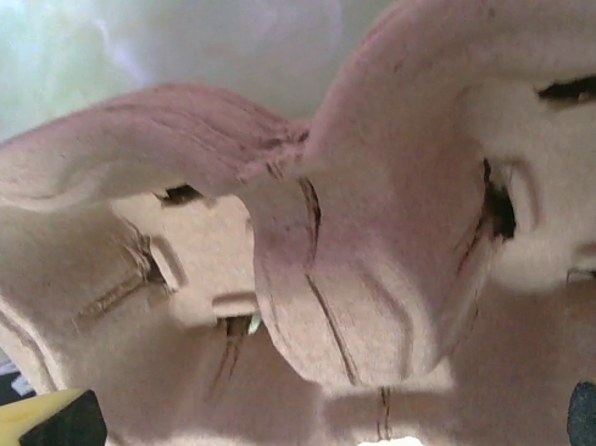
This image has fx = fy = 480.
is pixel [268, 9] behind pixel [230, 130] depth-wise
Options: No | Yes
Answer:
Yes
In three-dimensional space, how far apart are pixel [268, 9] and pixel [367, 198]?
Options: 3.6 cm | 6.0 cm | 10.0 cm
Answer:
10.0 cm
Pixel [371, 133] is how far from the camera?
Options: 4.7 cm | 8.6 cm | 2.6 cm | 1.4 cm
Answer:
8.6 cm
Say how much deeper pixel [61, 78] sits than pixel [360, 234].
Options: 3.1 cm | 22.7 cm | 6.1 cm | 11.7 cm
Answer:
11.7 cm
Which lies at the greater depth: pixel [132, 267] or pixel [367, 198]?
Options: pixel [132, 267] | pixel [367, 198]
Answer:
pixel [132, 267]
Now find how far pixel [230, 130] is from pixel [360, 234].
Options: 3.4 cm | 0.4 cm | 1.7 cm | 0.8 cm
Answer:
3.4 cm
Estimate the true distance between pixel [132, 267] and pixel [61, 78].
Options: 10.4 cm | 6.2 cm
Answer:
10.4 cm
